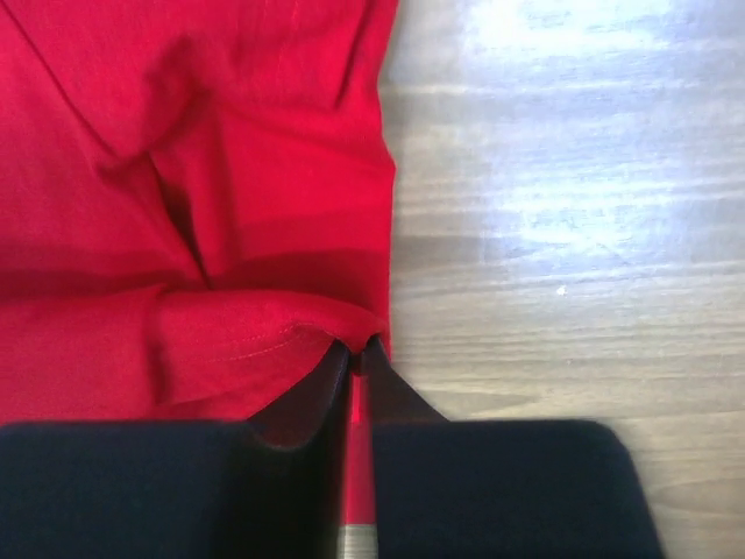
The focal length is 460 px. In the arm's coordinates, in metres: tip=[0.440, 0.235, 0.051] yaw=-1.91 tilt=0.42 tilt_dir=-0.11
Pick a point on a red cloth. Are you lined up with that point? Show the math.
Red cloth: at (198, 168)
Where the gripper would land: (357, 342)
Offset right in the image ≈ -0.053 m
Offset up in the image ≈ 0.051 m
Image right, in the arm's axes = (cos(yaw), sin(yaw)) = (cos(-1.91), sin(-1.91)) = (-0.333, -0.943)
Image up, in the arm's axes = (-sin(yaw), cos(yaw)) = (0.943, -0.333)
Move = offset right × image right + offset up × image up = -0.053 × (-0.333, -0.943) + 0.051 × (0.943, -0.333) = (0.066, 0.033) m
Target = tip + move = (0.440, 0.235) + (0.066, 0.033) = (0.506, 0.268) m
Length of the move = √(0.066² + 0.033²) = 0.074 m
Lined up (within 0.02 m)? 0.074 ≥ 0.02, so no
